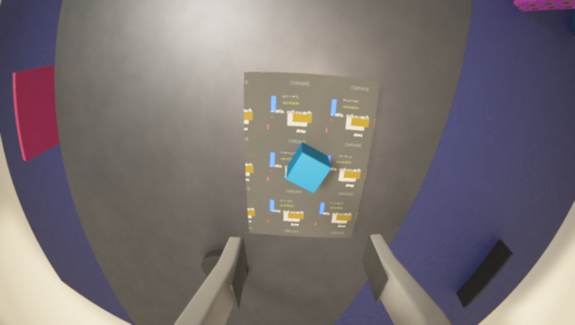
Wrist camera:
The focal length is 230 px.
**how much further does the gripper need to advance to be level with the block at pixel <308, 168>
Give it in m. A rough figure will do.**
Approximately 0.12 m.

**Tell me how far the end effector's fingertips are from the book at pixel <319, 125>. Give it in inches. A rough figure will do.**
Approximately 6 in.

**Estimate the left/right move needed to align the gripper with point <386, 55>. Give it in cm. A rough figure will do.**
11 cm to the right.

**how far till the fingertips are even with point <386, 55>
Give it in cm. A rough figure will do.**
Approximately 17 cm.

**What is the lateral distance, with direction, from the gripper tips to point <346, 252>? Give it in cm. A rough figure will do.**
9 cm to the right.

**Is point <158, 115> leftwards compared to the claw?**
Yes.

